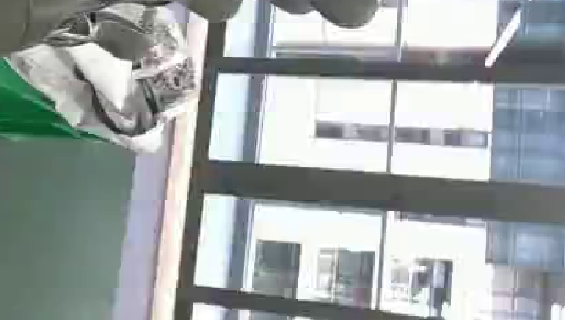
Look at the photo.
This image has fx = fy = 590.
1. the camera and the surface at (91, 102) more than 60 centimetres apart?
No
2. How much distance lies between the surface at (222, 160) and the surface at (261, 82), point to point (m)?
~0.303 metres
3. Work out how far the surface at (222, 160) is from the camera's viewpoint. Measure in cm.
~204.1 centimetres
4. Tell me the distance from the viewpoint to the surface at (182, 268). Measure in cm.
~202.0 centimetres
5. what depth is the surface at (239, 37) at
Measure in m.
~2.071 metres
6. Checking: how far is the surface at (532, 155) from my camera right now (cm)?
~183.1 centimetres
